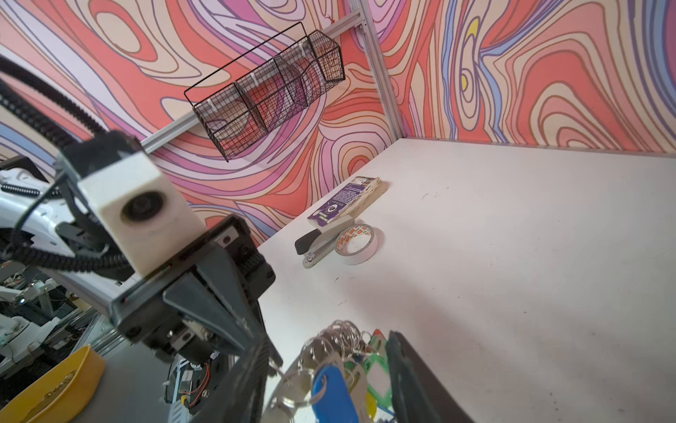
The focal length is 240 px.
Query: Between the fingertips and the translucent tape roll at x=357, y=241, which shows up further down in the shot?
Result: In the shot, the fingertips appear further down.
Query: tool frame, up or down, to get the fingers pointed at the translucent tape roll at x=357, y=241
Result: Shift down.
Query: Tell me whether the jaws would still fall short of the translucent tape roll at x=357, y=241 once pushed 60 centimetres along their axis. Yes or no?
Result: no
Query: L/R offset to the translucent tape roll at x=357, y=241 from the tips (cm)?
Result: Best guess: 8 centimetres to the right.
